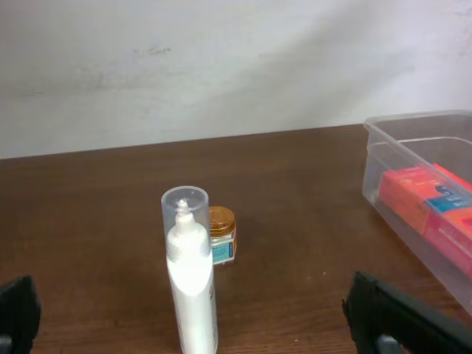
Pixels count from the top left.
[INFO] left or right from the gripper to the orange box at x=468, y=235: right
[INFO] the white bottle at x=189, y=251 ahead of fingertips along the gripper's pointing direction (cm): 8.1
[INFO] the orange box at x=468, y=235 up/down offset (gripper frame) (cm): down: 7.8
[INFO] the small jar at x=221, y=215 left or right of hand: right
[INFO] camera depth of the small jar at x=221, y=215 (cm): 31.7
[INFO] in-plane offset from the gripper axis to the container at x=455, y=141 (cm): right: 32.3, down: 5.9
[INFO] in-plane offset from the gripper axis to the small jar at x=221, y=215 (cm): right: 2.6, down: 10.1
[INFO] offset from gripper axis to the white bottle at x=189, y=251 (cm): left: 0.3, down: 5.1
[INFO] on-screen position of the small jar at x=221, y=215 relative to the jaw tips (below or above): above
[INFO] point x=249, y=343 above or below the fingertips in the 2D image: below
